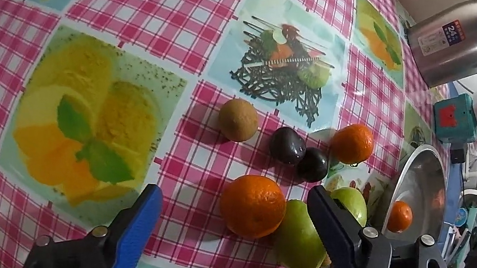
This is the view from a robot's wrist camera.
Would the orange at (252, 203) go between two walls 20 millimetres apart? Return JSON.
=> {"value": false}
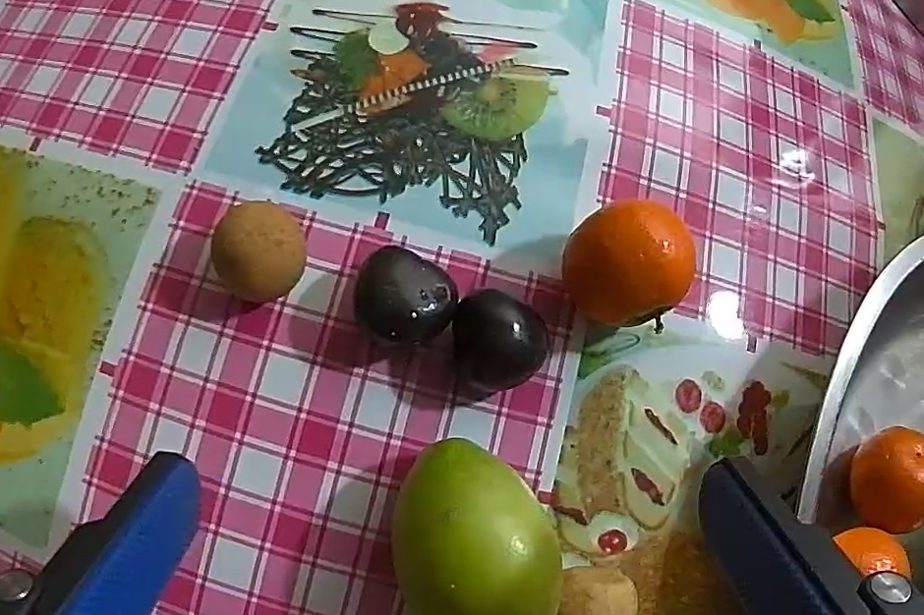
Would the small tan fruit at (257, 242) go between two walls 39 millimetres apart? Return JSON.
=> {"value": true}
